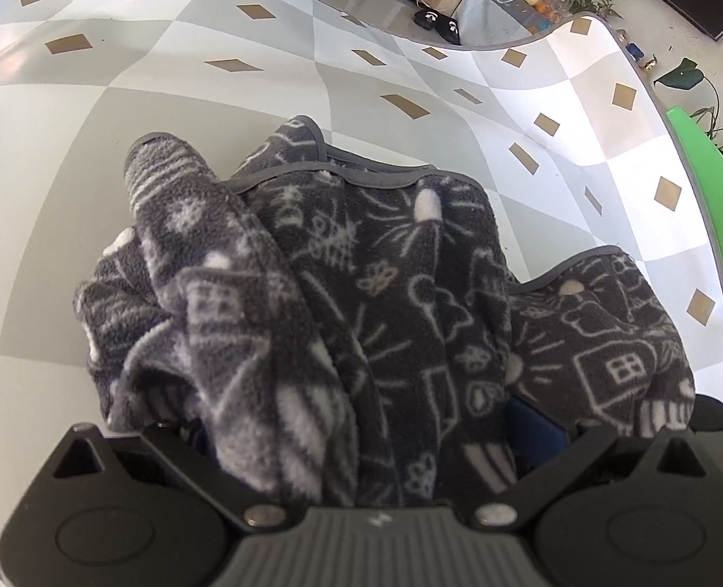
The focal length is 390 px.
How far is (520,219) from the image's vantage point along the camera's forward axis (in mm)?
341

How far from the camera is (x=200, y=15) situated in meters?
0.329

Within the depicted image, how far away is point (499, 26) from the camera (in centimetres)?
139.9

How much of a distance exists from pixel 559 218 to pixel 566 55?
452 millimetres

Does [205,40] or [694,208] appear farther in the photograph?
[694,208]

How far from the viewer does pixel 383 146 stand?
11.44 inches

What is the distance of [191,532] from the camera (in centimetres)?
5.3

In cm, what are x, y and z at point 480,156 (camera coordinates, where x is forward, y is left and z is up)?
(36.4, -11.8, 13.9)

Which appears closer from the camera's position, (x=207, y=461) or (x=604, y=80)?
(x=207, y=461)

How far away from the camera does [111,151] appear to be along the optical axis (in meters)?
0.178

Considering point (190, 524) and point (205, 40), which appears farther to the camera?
point (205, 40)

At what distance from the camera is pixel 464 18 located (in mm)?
1560

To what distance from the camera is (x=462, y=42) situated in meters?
1.601

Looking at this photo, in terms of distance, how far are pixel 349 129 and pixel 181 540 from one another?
28.6 cm

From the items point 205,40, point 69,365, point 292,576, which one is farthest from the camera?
point 205,40

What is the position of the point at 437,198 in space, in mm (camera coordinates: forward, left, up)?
(156, -31, 39)

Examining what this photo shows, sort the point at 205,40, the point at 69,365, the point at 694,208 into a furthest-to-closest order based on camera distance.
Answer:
the point at 694,208 > the point at 205,40 > the point at 69,365

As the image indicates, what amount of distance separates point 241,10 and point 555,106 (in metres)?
0.548

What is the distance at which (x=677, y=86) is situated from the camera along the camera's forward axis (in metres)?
0.830

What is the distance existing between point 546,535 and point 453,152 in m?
0.342

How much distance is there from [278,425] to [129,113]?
0.222 metres

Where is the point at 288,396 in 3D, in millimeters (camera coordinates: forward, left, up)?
(87, 17, -24)

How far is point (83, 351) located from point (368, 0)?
2.265 meters
